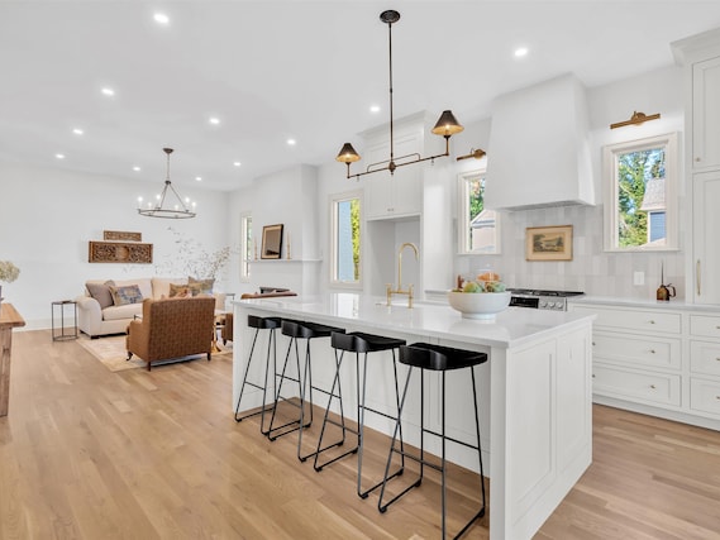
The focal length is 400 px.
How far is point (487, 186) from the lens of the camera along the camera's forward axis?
4.18 m

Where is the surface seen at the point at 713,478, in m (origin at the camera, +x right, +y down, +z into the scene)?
(2.01, 1.19, 2.25)

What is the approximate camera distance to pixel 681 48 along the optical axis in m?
3.13

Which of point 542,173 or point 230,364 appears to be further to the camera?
point 230,364

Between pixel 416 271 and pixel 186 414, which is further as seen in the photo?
pixel 416 271

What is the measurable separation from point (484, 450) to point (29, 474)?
260 cm

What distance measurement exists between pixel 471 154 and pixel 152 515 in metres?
4.56

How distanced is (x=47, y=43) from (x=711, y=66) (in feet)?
17.0

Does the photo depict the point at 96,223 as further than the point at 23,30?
Yes

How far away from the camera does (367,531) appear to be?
5.94ft

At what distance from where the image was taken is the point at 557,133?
372 cm

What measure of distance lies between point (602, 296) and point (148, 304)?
188 inches

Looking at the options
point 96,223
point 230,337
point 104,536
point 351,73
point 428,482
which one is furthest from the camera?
point 96,223

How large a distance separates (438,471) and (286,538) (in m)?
0.97

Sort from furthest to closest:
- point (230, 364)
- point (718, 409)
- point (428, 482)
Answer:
point (230, 364)
point (718, 409)
point (428, 482)

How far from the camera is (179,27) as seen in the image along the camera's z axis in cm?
296

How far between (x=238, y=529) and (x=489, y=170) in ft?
12.4

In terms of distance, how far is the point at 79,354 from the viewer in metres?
5.30

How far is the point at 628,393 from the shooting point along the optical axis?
328 centimetres

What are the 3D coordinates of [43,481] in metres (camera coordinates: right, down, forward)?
(-1.76, 1.17, 2.22)

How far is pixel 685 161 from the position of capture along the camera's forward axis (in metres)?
3.16

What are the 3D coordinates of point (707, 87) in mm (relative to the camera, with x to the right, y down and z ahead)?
(2676, -1401, 3035)

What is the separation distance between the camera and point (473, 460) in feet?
7.63
